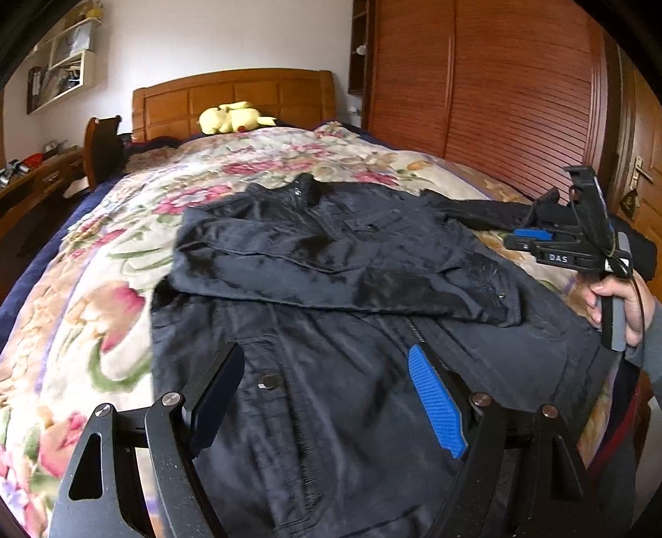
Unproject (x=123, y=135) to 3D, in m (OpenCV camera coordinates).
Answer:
(-1.324, -0.884, 1.124)

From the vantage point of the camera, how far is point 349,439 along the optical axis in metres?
0.149

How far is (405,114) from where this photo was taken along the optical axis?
1.202 m

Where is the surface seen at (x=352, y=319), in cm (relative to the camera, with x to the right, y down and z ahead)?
(2.1, 5.1, 26.1)

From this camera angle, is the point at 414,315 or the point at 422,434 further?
the point at 414,315

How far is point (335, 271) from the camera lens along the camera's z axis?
0.326m

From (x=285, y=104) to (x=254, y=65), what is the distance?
0.398 metres

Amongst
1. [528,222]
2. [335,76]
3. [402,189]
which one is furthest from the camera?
[335,76]

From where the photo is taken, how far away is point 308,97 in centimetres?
156.4

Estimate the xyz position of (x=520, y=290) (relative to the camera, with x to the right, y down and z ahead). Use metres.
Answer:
(0.259, 0.026, 0.288)

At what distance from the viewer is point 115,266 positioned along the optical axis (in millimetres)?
333

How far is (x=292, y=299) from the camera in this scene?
27.8 cm

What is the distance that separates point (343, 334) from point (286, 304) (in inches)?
2.90

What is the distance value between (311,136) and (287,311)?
50.92 inches

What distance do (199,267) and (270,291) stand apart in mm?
102

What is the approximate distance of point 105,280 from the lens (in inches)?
11.81

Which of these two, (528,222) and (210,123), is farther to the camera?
(210,123)

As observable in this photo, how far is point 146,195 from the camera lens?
63.1 centimetres

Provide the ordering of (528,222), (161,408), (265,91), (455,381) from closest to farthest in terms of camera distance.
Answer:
1. (161,408)
2. (455,381)
3. (528,222)
4. (265,91)

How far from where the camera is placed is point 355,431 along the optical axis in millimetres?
154

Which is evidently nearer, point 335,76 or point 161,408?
point 161,408

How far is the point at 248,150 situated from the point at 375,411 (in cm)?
125.7

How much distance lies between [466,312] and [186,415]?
0.279 m
